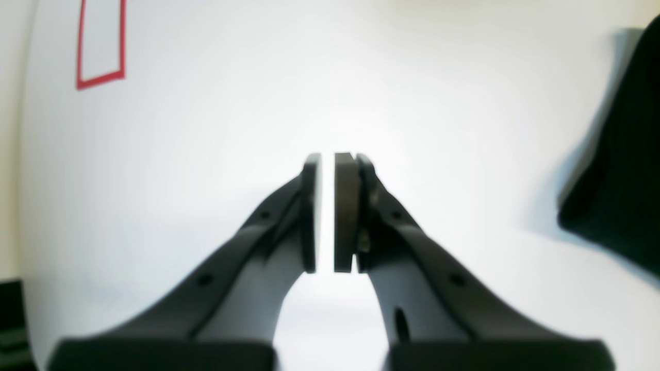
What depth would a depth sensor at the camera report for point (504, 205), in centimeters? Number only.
15.3
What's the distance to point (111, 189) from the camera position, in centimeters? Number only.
30.2
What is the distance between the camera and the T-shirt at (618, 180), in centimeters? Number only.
13.2
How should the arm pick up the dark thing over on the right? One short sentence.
Move right until more of it is in view, then pinch it gently by an exposed edge.
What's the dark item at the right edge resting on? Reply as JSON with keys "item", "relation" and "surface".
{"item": "dark item at the right edge", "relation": "on", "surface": "white surface"}
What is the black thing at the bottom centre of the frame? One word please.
Gripper
